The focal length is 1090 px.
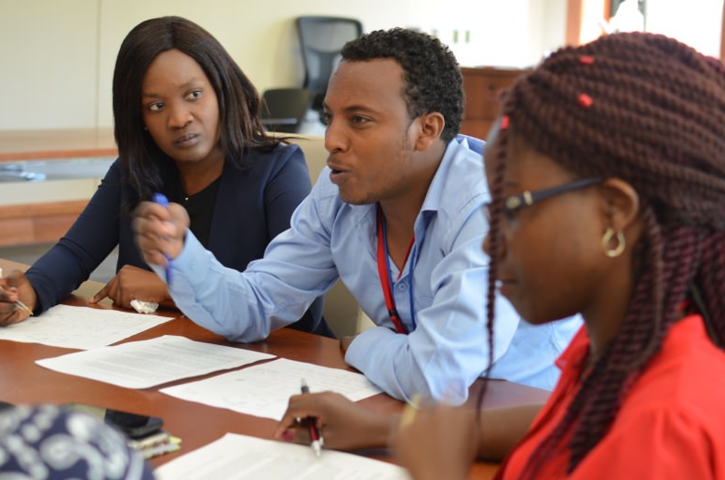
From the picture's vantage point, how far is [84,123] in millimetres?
7117

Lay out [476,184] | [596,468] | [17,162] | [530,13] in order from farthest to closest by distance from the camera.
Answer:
[530,13] > [17,162] > [476,184] > [596,468]

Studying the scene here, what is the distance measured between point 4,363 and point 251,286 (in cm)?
49

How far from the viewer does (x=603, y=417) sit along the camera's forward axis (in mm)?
1132

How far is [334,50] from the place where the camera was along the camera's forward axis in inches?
316

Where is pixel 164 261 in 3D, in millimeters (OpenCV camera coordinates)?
(-367, 41, 2011)

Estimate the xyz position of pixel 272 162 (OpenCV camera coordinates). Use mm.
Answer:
(-224, -192, 2701)

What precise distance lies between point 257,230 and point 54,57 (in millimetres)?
4721

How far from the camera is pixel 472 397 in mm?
1775

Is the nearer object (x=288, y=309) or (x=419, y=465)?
(x=419, y=465)

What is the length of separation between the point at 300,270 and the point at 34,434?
1.51 meters

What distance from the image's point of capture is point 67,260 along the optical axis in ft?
8.13

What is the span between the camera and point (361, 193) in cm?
203

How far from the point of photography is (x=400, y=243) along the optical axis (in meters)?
2.11

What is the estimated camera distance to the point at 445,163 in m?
2.06

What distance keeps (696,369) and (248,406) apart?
2.63 ft

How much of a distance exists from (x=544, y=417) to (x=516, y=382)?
60cm

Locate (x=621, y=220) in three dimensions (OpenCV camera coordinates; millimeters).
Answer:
(270, -21, 1133)

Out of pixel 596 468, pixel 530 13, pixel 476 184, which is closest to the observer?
pixel 596 468

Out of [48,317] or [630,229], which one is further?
[48,317]

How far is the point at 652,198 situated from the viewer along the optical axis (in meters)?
1.13

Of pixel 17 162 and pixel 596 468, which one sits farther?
pixel 17 162

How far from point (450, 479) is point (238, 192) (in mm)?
1616
